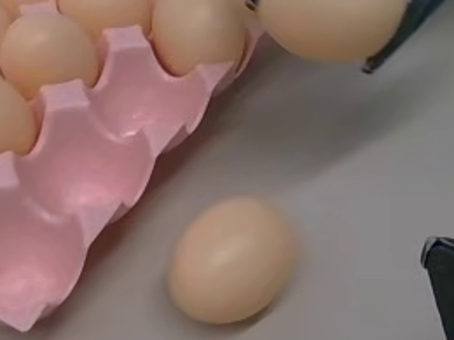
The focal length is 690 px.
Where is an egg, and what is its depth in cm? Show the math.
Location: (336, 0)
Endpoints: (259, 4), (405, 4)
Size in pixels = 405 - 259 = 146 px
True size ≈ 4.8 cm
Depth = focal length · true size / size in pixels = 690 · 4.8 / 146 = 22.7 cm
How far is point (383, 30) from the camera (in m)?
0.227
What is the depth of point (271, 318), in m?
0.227
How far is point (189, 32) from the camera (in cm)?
27.1
